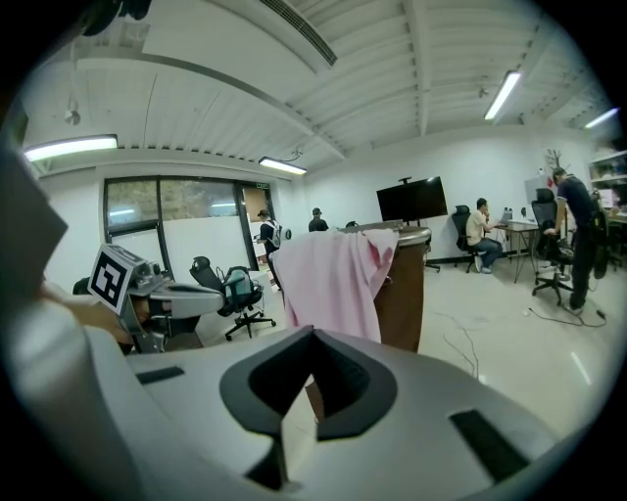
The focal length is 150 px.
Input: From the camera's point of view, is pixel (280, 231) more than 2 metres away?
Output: yes
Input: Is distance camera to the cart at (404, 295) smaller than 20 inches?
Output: yes
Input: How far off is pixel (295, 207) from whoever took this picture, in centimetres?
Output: about 412.0 centimetres
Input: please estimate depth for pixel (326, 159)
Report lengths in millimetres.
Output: about 3463 millimetres
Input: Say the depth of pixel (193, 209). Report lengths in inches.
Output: about 93.9 inches
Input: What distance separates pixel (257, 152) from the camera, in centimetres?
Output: about 257.7 centimetres
